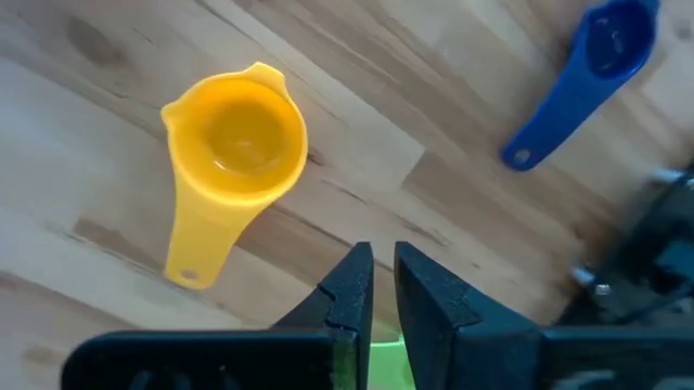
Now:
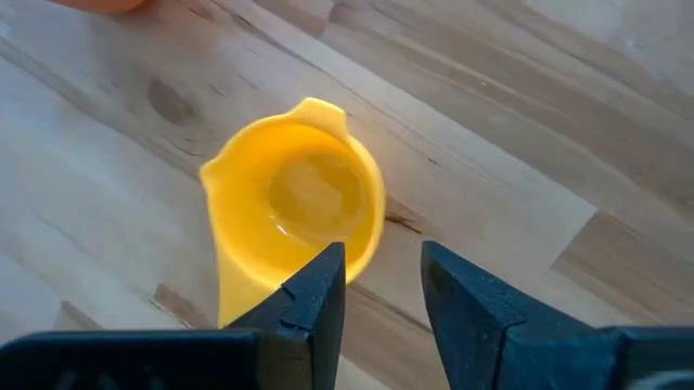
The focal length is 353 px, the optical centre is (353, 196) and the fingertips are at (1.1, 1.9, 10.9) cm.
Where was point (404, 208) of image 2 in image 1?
[311, 147]
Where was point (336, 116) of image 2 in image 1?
[278, 78]
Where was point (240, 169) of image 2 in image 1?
[192, 112]
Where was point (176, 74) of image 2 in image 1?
[102, 21]
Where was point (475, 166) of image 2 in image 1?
[358, 119]
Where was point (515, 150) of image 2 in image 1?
[383, 110]
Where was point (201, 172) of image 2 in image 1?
[162, 112]
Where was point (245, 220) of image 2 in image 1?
[194, 154]
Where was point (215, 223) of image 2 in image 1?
[174, 157]
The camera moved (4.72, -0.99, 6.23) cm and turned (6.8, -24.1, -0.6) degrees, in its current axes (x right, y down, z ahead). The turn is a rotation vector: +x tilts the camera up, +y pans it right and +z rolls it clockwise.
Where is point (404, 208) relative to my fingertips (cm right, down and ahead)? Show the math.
Same point in image 1: (311, 147)
Lens distortion: small
With the camera's turn undone = (311, 147) rotated by (-6.8, 24.1, 0.6) degrees = (463, 189)
Disparity in x = 463 - 404 = 59 px
Pixels from centre = 463 - 353 = 110 px
Depth = (focal length * move right - pixels from centre * move ahead) / disparity = (353 * 4.72 - 110 * 6.23) / 59 = (1666.16 - 685.3) / 59 = 980.86 / 59 = 16.6 cm
Right of the camera = (x - centre x) * depth / focal length = (404 - 353) * 16.6 / 353 = 2.4 cm
Down from the camera = (y - centre y) * depth / focal length = (208 - 196) * 16.6 / 353 = 0.6 cm
Offset = (right, down, depth) - fingertips = (2.4, 0.6, 16.6) - (1.1, 1.9, 10.9) = (1.3, -1.3, 5.7) cm
Between the fingers? no
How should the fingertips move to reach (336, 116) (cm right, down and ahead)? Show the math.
Same point in image 1: (278, 78)
Lens distortion: small
With the camera's turn undone = (278, 78) rotated by (-6.8, 24.1, 0.6) degrees = (430, 123)
Disparity in x = 430 - 336 = 94 px
Pixels from centre = 430 - 353 = 77 px
Depth = (focal length * move right - pixels from centre * move ahead) / disparity = (353 * 4.72 - 77 * 6.23) / 94 = (1666.16 - 479.71) / 94 = 1186.45 / 94 = 12.6 cm
Right of the camera = (x - centre x) * depth / focal length = (336 - 353) * 12.6 / 353 = -0.6 cm
Down from the camera = (y - centre y) * depth / focal length = (116 - 196) * 12.6 / 353 = -2.9 cm
Offset = (right, down, depth) - fingertips = (-0.6, -2.9, 12.6) - (1.1, 1.9, 10.9) = (-1.7, -4.8, 1.7) cm
Between the fingers? no
